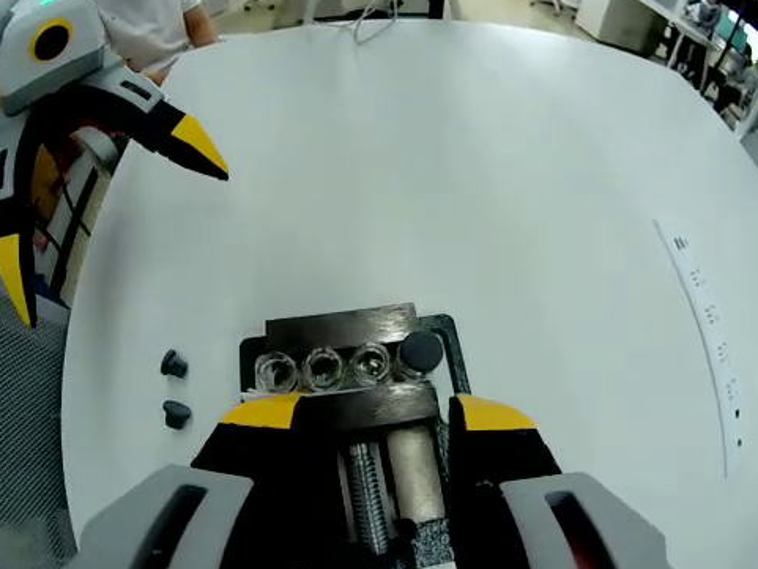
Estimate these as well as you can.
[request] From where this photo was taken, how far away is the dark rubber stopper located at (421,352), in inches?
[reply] About 5.6 in
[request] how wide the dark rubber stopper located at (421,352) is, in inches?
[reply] About 0.8 in
